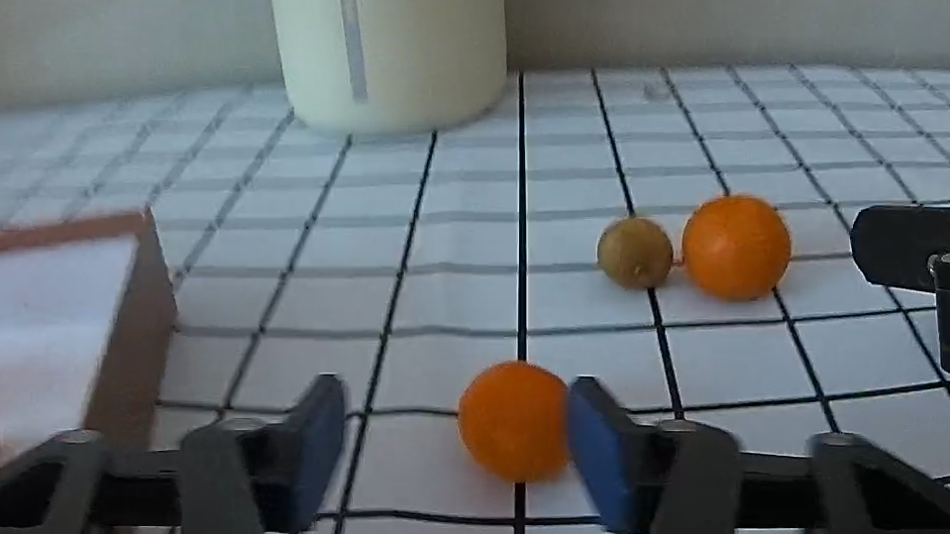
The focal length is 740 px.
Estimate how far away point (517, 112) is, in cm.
43.0
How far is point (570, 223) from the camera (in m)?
0.32
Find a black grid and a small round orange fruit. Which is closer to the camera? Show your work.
Black grid: pixel (804, 126), depth ≈ 38.7 cm
Small round orange fruit: pixel (514, 420), depth ≈ 18.5 cm
Compare the depths: 18.5 < 38.7
Closer: small round orange fruit
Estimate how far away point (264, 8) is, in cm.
50.3
